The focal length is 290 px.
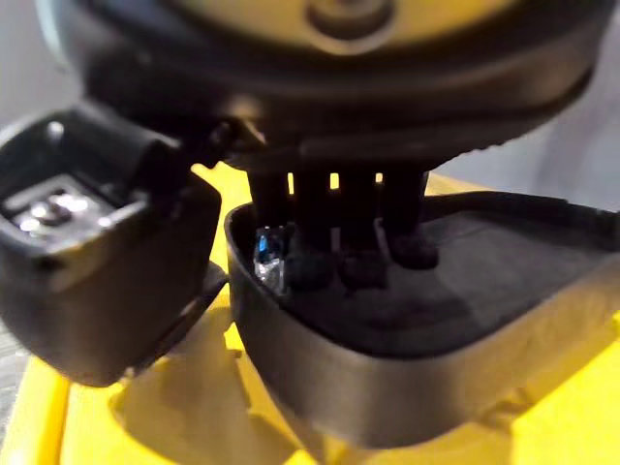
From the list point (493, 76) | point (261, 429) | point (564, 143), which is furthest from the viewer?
point (564, 143)

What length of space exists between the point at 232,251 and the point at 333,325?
42 mm

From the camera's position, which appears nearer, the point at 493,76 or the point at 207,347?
the point at 493,76

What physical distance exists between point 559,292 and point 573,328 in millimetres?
22

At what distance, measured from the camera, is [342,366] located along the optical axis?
6.5cm

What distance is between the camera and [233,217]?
0.393 feet

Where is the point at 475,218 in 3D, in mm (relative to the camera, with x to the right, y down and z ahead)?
(101, -12, 187)

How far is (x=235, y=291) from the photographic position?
91 mm

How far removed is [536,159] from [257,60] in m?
0.807

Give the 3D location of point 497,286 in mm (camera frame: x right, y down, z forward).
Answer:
(83, 23, 136)

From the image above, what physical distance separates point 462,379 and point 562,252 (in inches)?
5.90

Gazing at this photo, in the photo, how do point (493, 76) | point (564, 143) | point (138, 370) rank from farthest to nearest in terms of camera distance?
point (564, 143) → point (138, 370) → point (493, 76)

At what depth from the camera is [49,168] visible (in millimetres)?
52

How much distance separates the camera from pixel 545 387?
12.8 centimetres

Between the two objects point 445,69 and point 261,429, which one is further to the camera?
point 261,429

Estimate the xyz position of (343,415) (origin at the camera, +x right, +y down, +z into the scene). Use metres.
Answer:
(0.006, 0.042, 0.069)

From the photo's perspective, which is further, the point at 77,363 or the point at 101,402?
the point at 101,402

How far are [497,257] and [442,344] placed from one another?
9.5cm

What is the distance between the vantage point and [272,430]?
0.102 metres

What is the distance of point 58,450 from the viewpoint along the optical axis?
8.9 centimetres

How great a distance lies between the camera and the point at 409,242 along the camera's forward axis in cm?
11.7

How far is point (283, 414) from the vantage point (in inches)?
4.22

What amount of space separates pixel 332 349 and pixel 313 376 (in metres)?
0.012
